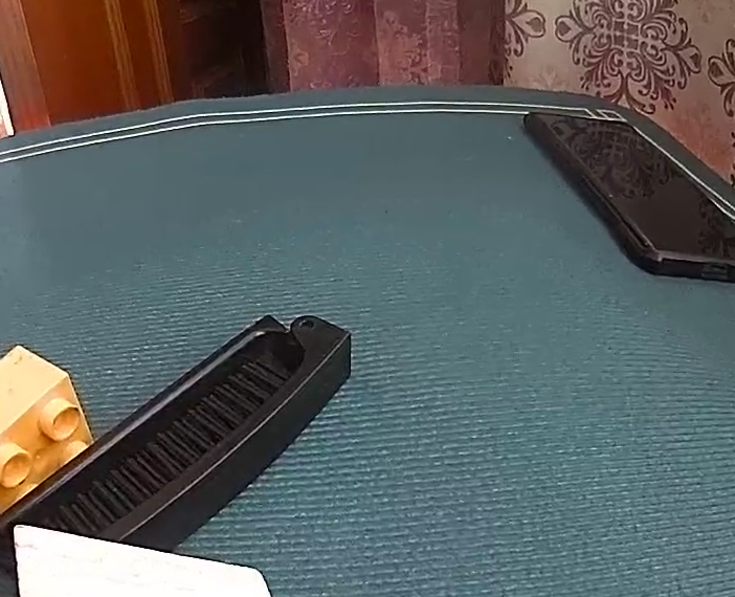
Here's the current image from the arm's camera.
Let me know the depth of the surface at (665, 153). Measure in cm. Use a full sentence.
In camera coordinates, the surface at (665, 153) has a depth of 35.8 cm.
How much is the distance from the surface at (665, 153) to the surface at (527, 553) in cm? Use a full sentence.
The distance of the surface at (665, 153) from the surface at (527, 553) is about 30.6 cm.
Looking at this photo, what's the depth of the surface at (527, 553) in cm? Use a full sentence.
The surface at (527, 553) sits 13.6 cm from the camera.
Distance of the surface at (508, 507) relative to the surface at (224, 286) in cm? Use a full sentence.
The direct distance between the surface at (224, 286) and the surface at (508, 507) works out to 12.1 cm.
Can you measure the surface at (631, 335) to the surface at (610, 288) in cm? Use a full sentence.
In the real scene, the surface at (631, 335) and the surface at (610, 288) are separated by 2.8 cm, point to point.
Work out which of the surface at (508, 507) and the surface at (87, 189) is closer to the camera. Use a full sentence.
The surface at (508, 507) and the surface at (87, 189) differ in depth, and the closer of them is the surface at (508, 507).
